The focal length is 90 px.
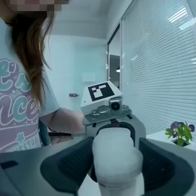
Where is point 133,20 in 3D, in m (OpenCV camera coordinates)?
(0.426, -1.018, 0.930)

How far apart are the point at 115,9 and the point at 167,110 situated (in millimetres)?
2210

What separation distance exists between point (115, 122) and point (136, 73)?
3.065ft

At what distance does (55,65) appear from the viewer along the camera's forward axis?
6.847 ft

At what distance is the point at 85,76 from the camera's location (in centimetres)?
214.3

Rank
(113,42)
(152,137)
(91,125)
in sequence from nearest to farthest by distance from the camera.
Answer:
(91,125), (152,137), (113,42)

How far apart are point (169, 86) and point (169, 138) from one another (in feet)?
1.17

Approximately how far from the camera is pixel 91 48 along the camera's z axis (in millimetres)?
2144

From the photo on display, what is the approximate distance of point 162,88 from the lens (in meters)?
0.60

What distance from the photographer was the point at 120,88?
1.37m

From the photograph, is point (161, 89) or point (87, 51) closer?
point (161, 89)

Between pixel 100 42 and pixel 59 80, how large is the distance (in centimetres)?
138.7

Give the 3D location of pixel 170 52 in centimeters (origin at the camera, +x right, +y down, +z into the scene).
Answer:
(50.3, -32.7, 48.9)

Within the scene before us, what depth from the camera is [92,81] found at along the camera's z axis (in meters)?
2.16

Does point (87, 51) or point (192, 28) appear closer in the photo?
point (192, 28)

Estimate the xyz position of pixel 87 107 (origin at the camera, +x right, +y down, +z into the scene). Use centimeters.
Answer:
(-2.2, 2.0, 19.8)

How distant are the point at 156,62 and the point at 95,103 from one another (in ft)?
2.38

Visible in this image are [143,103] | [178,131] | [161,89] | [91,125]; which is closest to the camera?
[91,125]

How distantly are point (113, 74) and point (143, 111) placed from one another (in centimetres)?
154.0

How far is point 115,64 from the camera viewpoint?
86.74 inches

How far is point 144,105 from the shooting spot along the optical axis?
2.717ft

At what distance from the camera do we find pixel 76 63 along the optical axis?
2117 millimetres

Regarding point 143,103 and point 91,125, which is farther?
point 143,103
